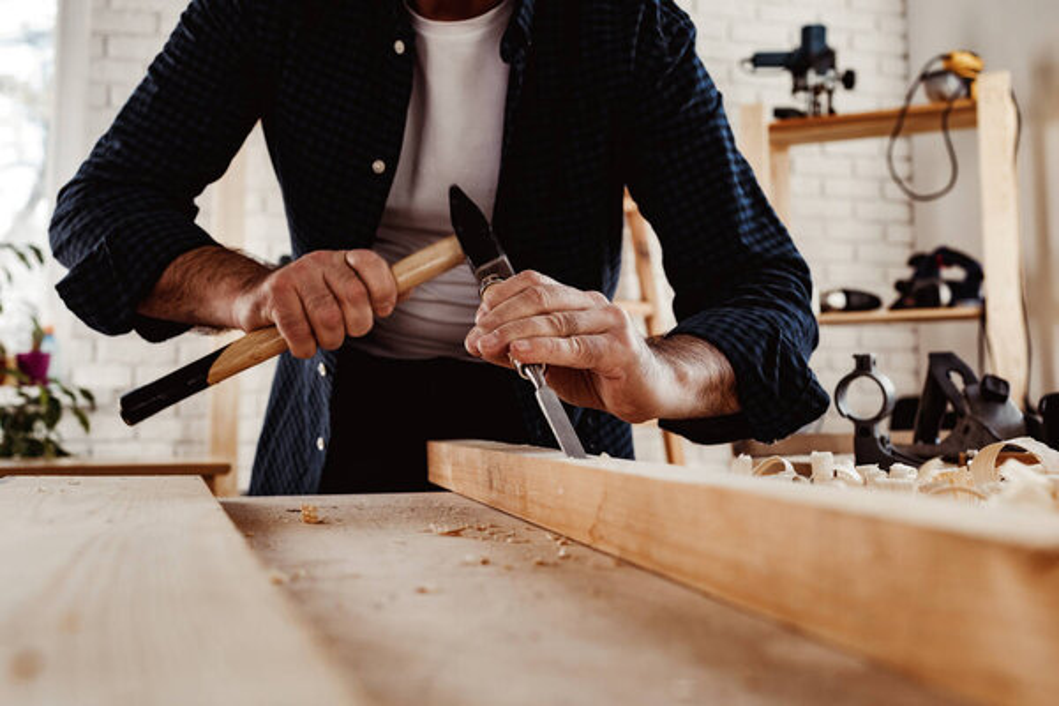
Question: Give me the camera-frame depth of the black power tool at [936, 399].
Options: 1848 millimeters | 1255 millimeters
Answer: 1848 millimeters

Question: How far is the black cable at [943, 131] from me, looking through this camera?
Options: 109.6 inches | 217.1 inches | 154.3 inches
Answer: 109.6 inches

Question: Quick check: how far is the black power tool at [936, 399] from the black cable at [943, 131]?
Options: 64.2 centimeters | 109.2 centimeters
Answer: 109.2 centimeters

